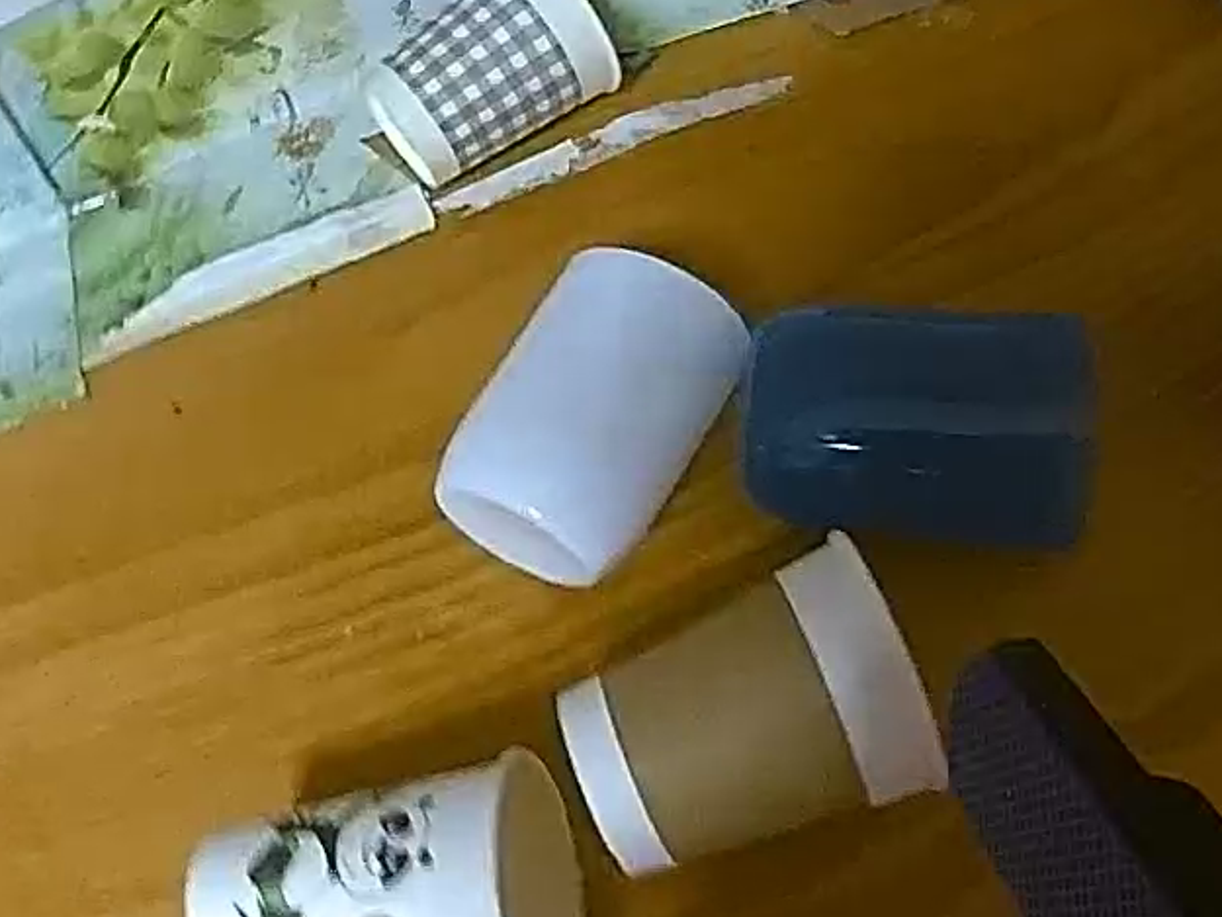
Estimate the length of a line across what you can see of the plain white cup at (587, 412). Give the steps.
True size ≈ 6.1 cm
Edge pixels: (503, 358), (682, 472)
Size in pixels = sqrt((682 - 503)^2 + (472 - 358)^2) = 212 px
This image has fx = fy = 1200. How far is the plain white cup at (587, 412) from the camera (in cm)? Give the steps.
Distance from the camera = focal length * true size / size in pixels = 1200 * 6.1 / 212 = 34.5 cm
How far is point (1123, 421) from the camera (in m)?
0.336
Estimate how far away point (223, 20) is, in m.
0.483
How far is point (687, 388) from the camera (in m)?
0.337
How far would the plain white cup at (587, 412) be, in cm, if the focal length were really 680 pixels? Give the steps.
Distance from the camera = focal length * true size / size in pixels = 680 * 6.1 / 212 = 19.6 cm
